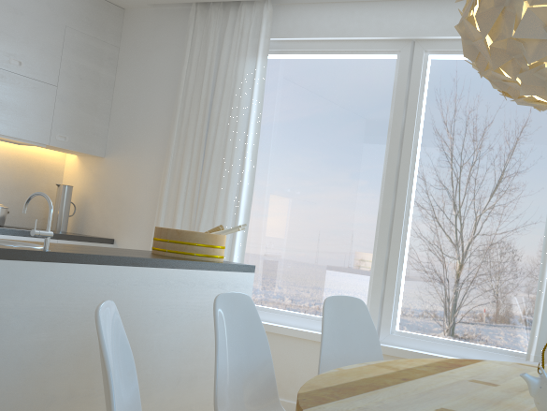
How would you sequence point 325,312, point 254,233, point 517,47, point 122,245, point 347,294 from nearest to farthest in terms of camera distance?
point 517,47 < point 325,312 < point 347,294 < point 254,233 < point 122,245

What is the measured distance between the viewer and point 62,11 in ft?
18.8

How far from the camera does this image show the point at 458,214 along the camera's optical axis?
5.05 metres

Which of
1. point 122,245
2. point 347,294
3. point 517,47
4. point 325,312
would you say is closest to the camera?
point 517,47

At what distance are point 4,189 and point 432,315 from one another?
3.14 m

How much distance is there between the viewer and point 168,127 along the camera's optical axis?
602 centimetres

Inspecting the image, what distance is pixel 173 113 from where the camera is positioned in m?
5.93

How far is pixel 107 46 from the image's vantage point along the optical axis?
6181mm

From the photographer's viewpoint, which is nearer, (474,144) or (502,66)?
(502,66)

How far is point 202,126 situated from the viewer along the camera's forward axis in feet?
19.0

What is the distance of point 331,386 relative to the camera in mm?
2243

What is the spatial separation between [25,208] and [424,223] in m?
2.74

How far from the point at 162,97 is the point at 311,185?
1.37m

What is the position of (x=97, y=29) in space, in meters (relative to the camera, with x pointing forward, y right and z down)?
(6.07, -1.30, -1.30)

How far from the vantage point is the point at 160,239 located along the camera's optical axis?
418 cm

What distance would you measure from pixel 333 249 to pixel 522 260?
1198 millimetres

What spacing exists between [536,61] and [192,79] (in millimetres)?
3804

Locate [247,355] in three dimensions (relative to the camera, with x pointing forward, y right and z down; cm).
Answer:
(289, -9, 52)

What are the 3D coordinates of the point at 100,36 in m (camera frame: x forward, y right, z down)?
(6.11, -1.29, -1.25)

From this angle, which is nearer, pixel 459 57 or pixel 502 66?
pixel 502 66

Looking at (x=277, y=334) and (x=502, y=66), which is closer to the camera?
(x=502, y=66)

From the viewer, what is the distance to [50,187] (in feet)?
20.8

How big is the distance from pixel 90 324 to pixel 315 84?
2.84 m
